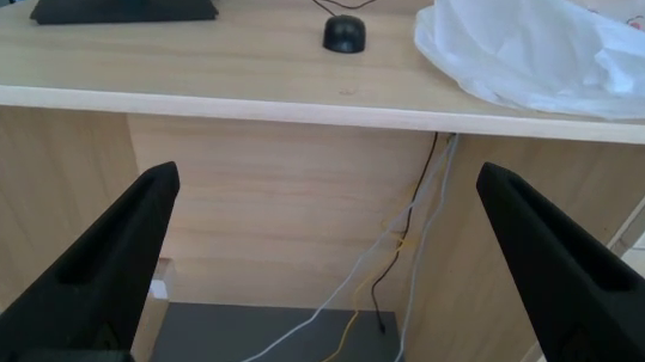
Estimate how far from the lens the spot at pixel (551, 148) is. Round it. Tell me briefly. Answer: 23 inches, roughly.
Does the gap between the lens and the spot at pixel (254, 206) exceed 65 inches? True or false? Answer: false
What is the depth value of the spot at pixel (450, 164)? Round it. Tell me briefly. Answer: Maybe 36 inches.
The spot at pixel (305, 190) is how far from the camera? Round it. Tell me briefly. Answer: 39 inches from the camera.
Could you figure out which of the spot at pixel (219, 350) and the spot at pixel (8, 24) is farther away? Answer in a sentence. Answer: The spot at pixel (219, 350) sits farther back.
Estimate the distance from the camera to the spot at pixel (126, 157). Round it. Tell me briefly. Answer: Depth: 35 inches.
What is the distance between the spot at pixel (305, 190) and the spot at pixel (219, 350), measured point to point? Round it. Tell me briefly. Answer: Close to 22 inches.
